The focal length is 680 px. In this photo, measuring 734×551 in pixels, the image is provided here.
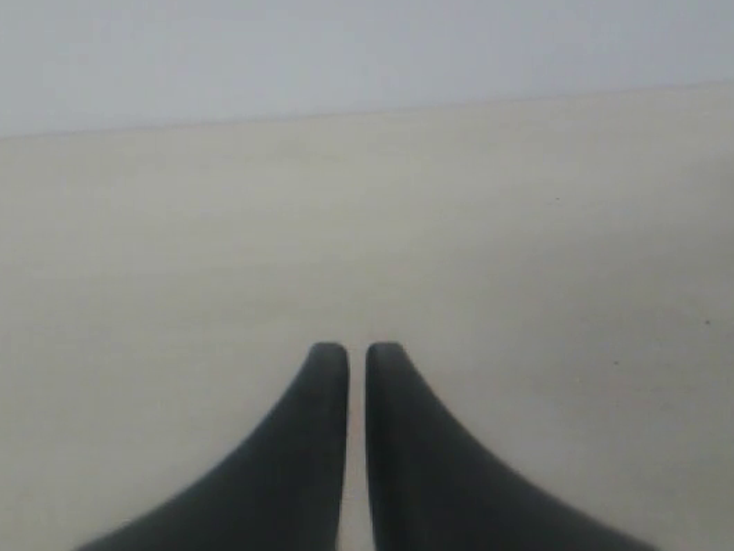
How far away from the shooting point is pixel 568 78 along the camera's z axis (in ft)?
2.11

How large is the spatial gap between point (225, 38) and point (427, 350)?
1.231 ft

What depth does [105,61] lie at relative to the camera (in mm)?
622

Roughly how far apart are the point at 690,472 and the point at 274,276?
0.27 m

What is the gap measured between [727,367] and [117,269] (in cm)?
38.3

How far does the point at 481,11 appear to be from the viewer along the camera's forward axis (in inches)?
23.50

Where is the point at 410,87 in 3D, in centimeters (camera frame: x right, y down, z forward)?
(4.2, -18.0, 64.5)

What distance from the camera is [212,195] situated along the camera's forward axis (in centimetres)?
55.1

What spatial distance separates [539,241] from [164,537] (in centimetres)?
43.2

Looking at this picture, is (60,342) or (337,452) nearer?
(337,452)

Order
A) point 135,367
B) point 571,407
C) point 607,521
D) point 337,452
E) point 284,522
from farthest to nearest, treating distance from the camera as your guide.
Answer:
point 135,367
point 571,407
point 607,521
point 337,452
point 284,522

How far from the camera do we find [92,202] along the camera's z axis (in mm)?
555

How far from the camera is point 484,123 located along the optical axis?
0.62 metres

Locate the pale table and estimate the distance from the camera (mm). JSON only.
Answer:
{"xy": [132, 238], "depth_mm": 507}

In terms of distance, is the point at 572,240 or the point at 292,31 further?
the point at 292,31

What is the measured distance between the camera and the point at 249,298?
43.9cm

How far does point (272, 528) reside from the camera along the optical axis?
0.202 feet

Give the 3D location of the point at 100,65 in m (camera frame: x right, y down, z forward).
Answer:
(-0.247, -0.194, 0.624)
